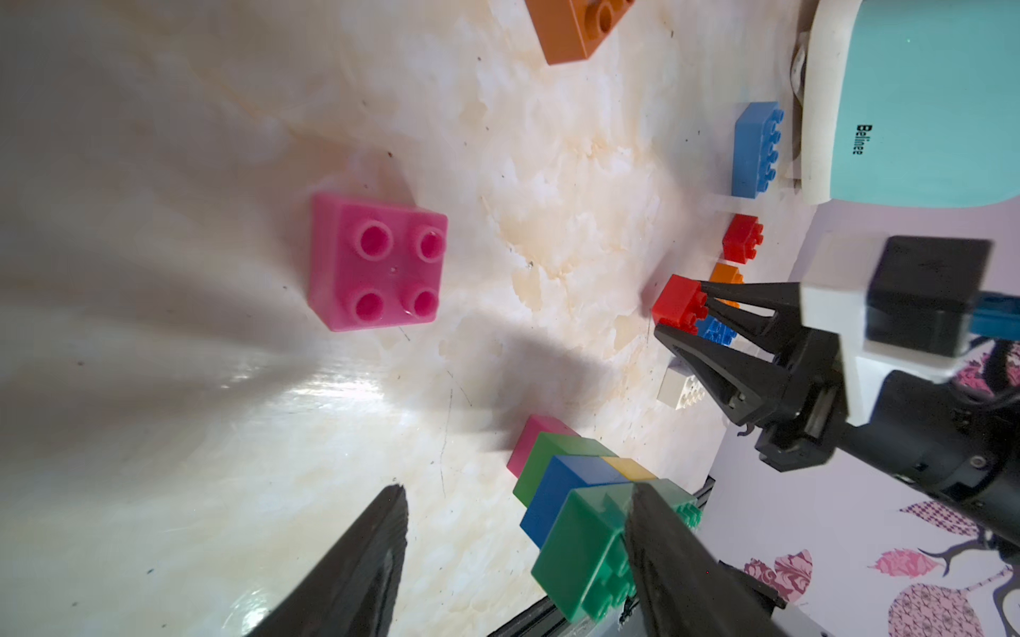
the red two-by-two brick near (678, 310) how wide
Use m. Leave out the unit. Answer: 0.036
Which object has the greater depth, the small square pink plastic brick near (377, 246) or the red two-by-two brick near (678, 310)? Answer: red two-by-two brick
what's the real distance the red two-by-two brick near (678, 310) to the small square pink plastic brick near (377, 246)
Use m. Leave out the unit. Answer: 0.203
